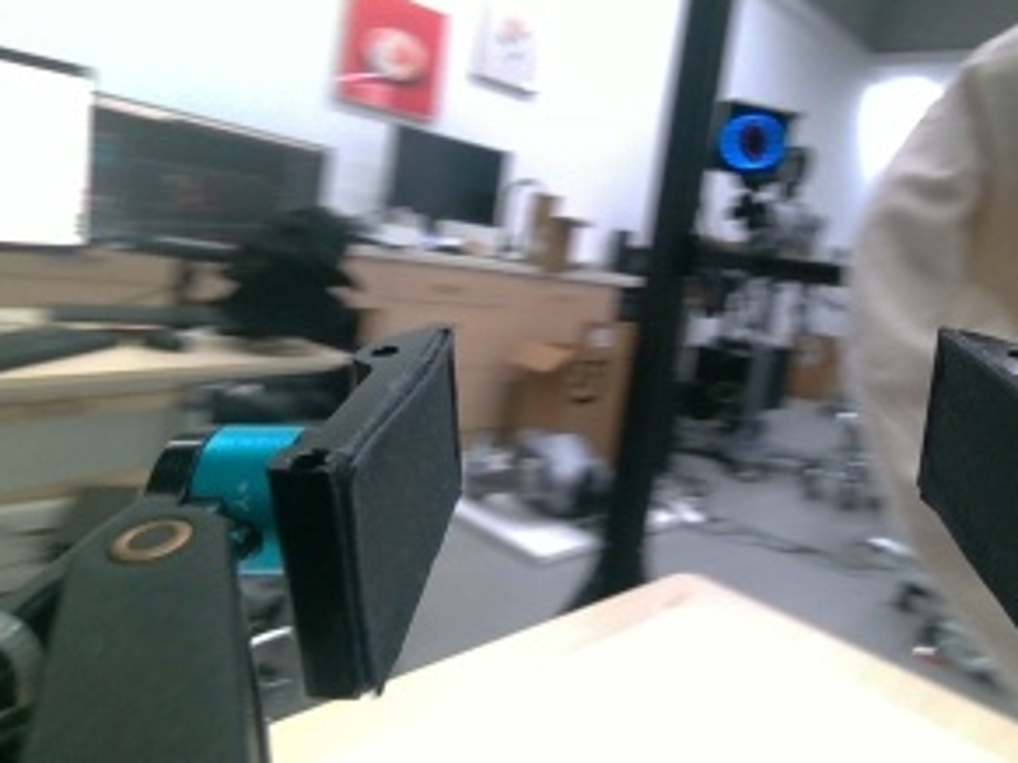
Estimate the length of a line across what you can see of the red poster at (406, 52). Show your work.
Actual size ≈ 43.7 cm
Edge pixels: (346, 44), (443, 58)
Size in pixels = √((443 − 346)² + (58 − 44)²) = 98 px
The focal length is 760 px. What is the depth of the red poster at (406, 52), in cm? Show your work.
Distance from the camera = focal length × actual size / size in pixels = 760 × 43.7 / 98 = 338.9 cm
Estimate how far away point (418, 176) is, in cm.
336.5
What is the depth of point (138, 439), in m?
1.756
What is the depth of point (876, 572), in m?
2.745
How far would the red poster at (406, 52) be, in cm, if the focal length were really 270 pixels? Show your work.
Distance from the camera = focal length × actual size / size in pixels = 270 × 43.7 / 98 = 120.4 cm
